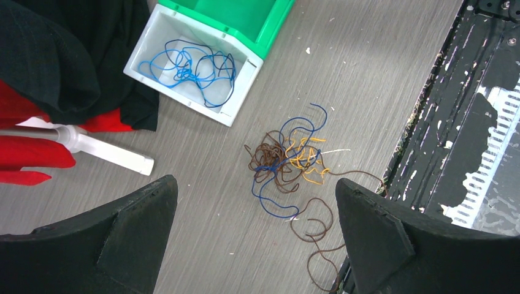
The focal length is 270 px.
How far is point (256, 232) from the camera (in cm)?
44.4
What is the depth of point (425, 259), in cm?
6.8
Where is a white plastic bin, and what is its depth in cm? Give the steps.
Pixel: (170, 26)
Edges: (140, 37), (248, 91)
Apparent size = sqrt((248 - 140)**2 + (91 - 37)**2) = 121 px
Physical size ~ 18.5 cm
Depth = focal length * physical size / apparent size = 270 * 18.5 / 121 = 41.3 cm
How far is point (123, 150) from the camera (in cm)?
46.7
